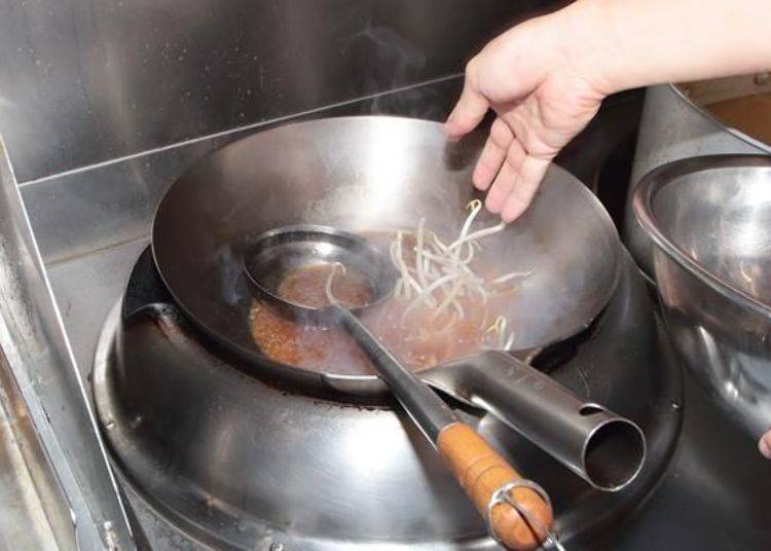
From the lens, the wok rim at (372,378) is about 856 mm away.
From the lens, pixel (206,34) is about 1121 mm away.
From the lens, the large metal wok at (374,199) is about 1142 mm away.
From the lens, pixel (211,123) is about 1173 mm away.
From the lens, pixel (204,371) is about 902 mm away.
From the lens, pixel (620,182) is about 1261 mm away.
